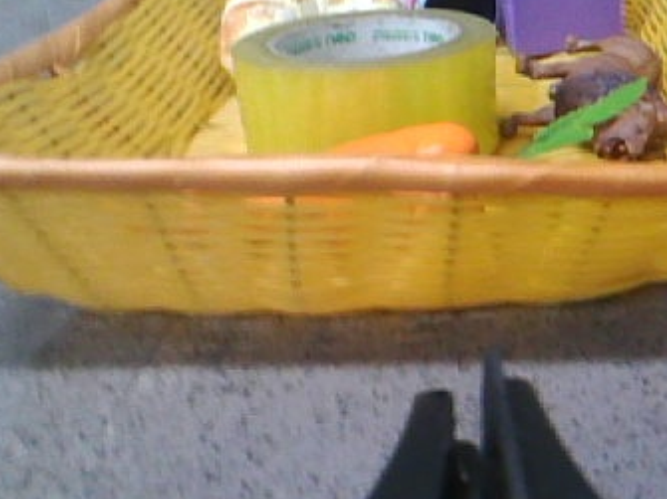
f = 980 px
For someone opposite the camera, to bring the tape closer to the carrot, should I say move it to your right or left?
left

If I want to set a napkin beside the carrot on the side away from the tape, which side of the carrot is that in the image, left or right?
right

